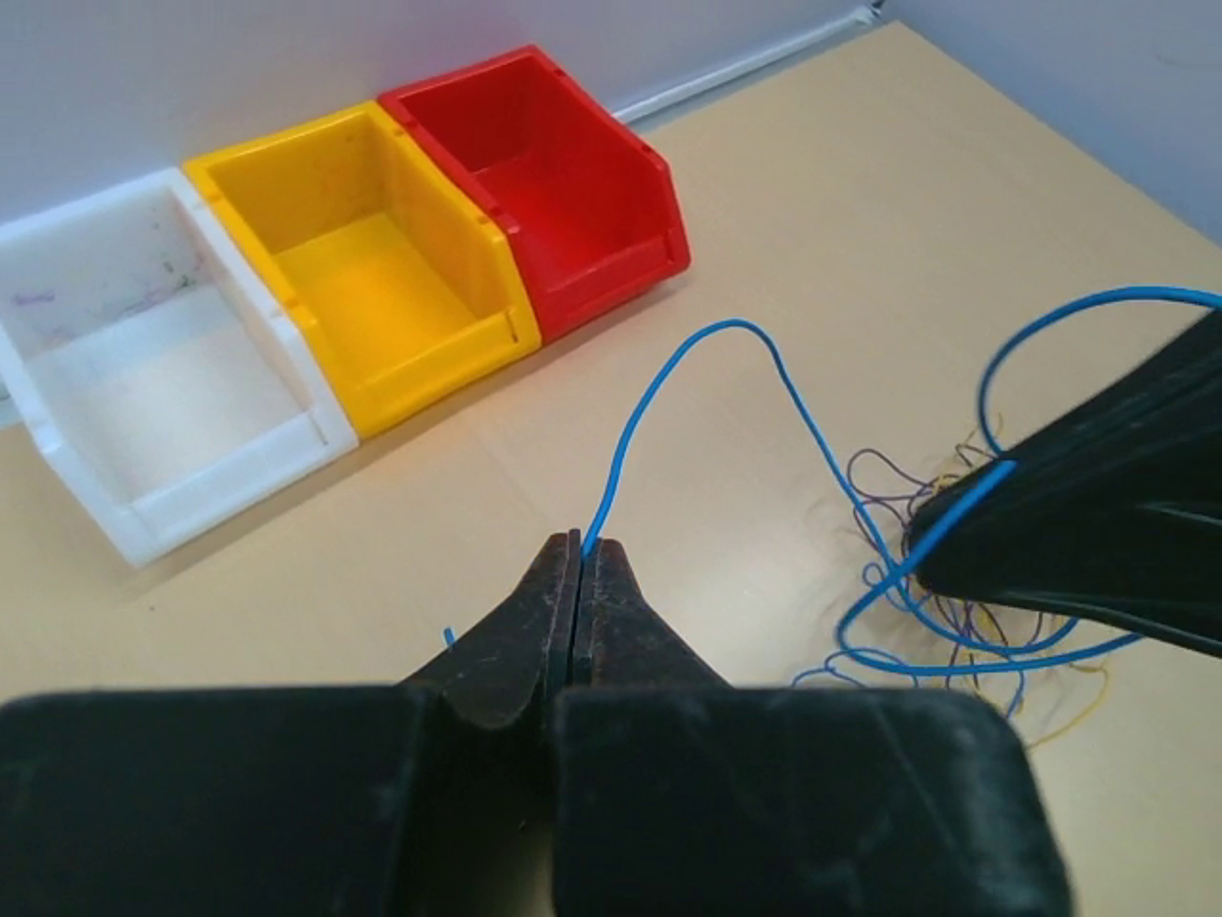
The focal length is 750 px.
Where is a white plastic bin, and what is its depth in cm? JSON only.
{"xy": [167, 386], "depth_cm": 42.2}
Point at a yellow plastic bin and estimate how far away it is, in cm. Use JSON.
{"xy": [396, 277], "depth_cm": 48.0}
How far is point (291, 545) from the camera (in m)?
0.391
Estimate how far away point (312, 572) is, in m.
0.386
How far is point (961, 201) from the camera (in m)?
0.599
